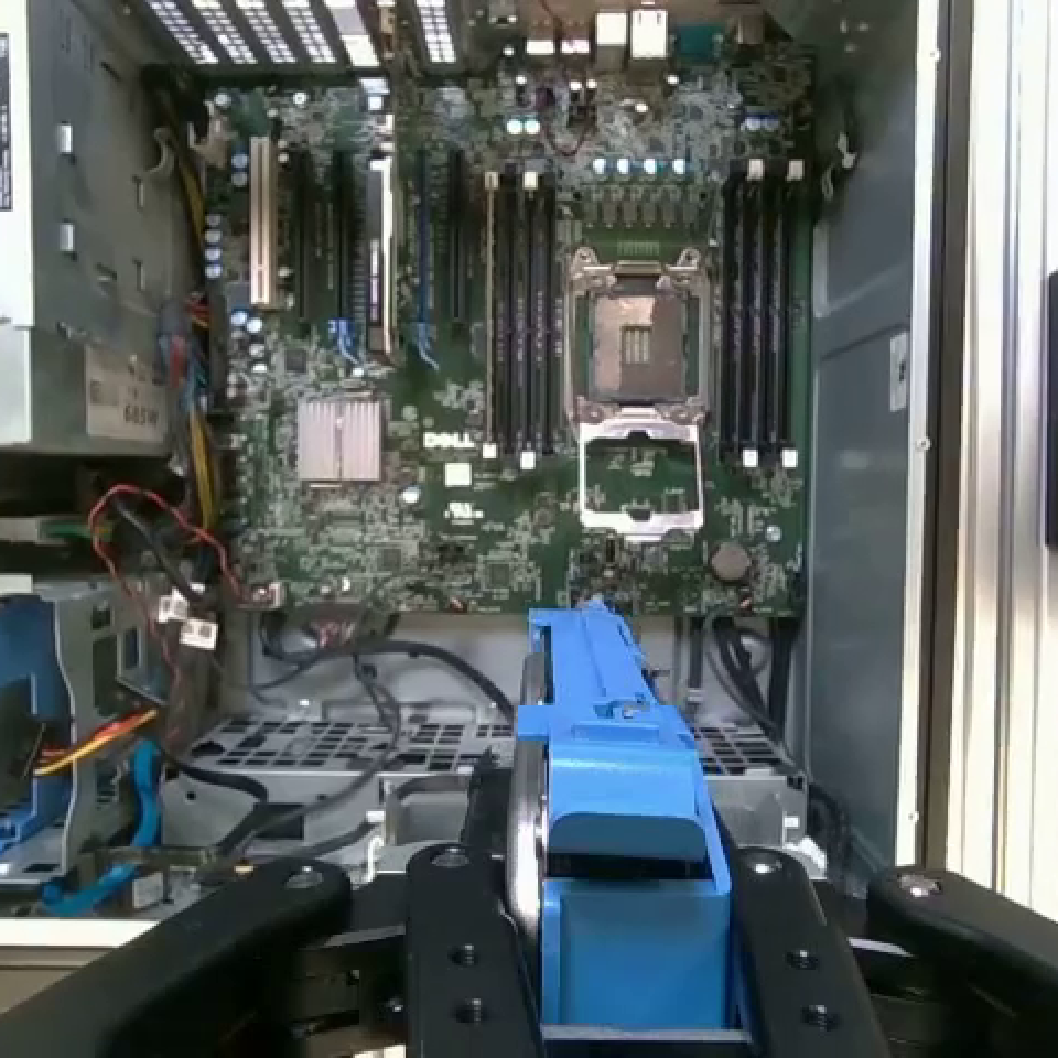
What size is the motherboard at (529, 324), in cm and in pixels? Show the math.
Physical span ≈ 31.4 cm
Endpoints: (217, 324), (807, 324)
Apparent span = 807 - 217 = 590 px
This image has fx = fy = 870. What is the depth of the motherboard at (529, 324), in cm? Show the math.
Distance from the camera = focal length · physical span / apparent span = 870 · 31.4 / 590 = 46.3 cm
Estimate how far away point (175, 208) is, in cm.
43.7
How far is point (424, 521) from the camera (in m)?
0.467
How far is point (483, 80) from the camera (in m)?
0.452
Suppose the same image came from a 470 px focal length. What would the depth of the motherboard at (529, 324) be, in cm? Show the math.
Distance from the camera = focal length · physical span / apparent span = 470 · 31.4 / 590 = 25.0 cm
